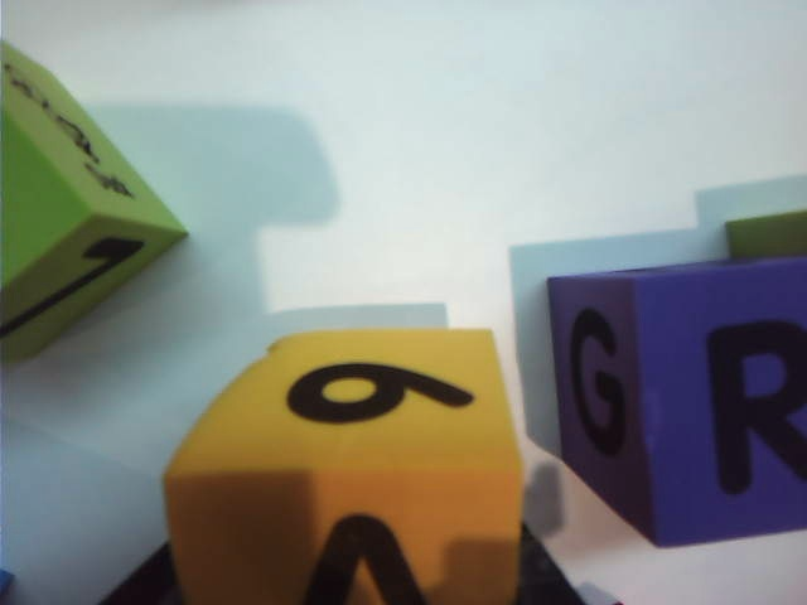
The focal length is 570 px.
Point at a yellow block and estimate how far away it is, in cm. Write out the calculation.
Location: (348, 475)
Edge pixels: (169, 467), (520, 467)
Apparent size = 520 − 169 = 351 px
True size ≈ 4.7 cm
Depth = focal length × true size / apparent size = 570 × 4.7 / 351 = 7.6 cm
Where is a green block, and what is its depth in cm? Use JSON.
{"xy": [85, 223], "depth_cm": 9.6}
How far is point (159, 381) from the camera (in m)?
0.145
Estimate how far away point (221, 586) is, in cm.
8.1
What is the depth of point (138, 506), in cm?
14.6
